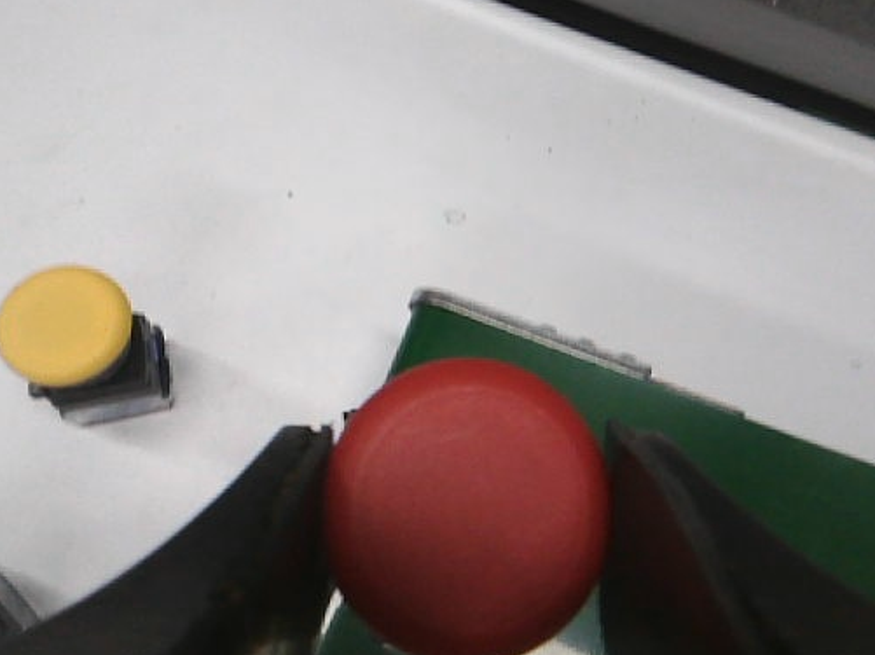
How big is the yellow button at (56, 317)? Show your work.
Physical size ≈ 3.7 cm
Endpoints: (22, 283), (106, 367)
Apparent size = sqrt((106 - 22)^2 + (367 - 283)^2) = 119 px
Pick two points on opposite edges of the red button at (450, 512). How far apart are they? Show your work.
Physical size ≈ 3.6 cm
Endpoints: (325, 512), (606, 512)
Apparent size = 606 - 325 = 281 px
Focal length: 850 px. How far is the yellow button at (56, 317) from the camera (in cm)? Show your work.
Depth = focal length * physical size / apparent size = 850 * 3.7 / 119 = 26.4 cm
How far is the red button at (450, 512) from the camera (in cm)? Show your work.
Depth = focal length * physical size / apparent size = 850 * 3.6 / 281 = 10.9 cm
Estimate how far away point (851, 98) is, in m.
0.404
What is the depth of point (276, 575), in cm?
8.9
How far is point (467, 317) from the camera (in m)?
0.274
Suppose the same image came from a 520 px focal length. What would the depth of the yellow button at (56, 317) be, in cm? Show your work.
Depth = focal length * physical size / apparent size = 520 * 3.7 / 119 = 16.2 cm
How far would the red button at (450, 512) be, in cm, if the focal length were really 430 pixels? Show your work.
Depth = focal length * physical size / apparent size = 430 * 3.6 / 281 = 5.5 cm
